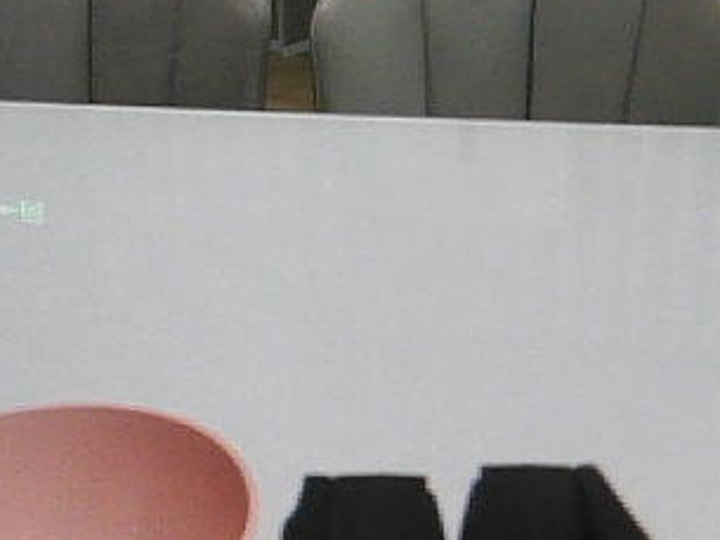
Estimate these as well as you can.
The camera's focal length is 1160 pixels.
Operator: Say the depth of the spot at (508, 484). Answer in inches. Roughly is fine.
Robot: It's 4 in away.
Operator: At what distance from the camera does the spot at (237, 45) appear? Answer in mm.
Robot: Roughly 1237 mm from the viewpoint.
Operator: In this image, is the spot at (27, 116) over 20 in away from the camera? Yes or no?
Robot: Yes
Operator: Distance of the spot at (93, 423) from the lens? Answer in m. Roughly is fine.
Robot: Maybe 0.40 m.
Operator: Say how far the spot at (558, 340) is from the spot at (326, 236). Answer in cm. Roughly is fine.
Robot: I get 18 cm.
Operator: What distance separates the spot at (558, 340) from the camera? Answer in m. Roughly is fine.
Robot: That's 0.57 m.
